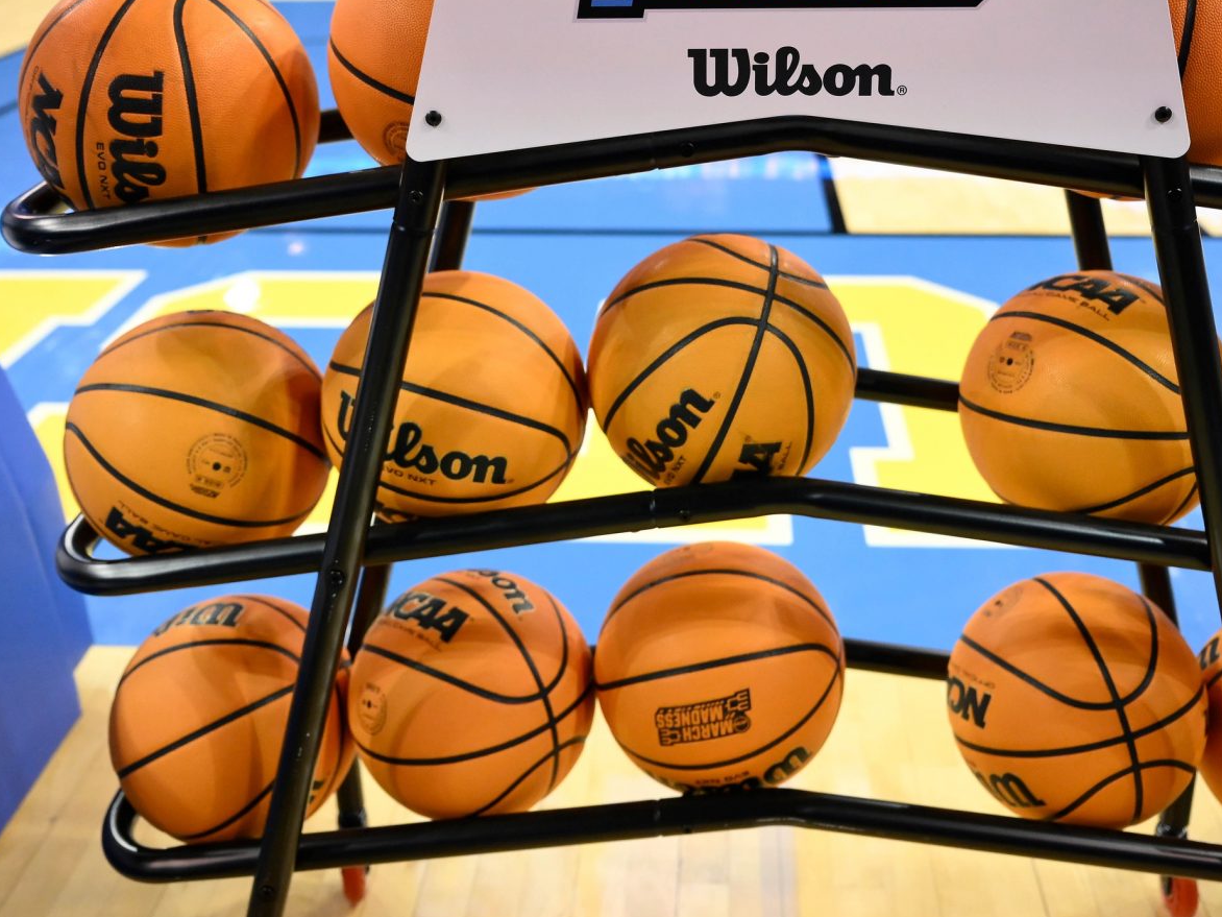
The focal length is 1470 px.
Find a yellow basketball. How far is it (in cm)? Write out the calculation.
Position in the image: (1082, 402)
Opposite edges: (1024, 290), (1152, 522)
Span in the image = sqrt((1152 - 1024)^2 + (522 - 290)^2) = 265 px
Actual span ≈ 21.8 cm
Depth = focal length * actual span / span in the image = 1470 * 21.8 / 265 = 120.9 cm
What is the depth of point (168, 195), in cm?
117.3
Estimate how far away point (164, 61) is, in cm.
116.8
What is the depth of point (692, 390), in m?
1.170
